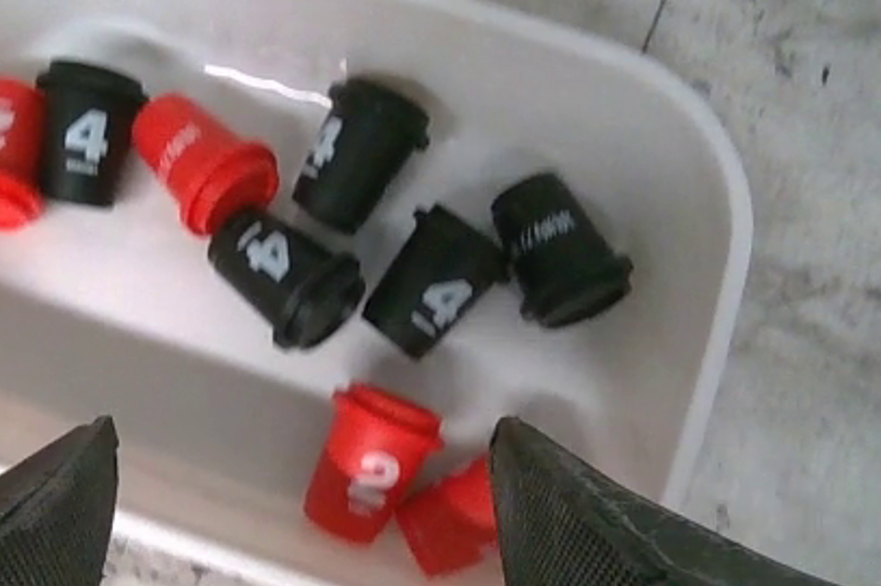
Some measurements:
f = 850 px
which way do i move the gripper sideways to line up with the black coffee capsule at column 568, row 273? Right.
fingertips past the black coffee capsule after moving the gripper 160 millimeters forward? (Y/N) Y.
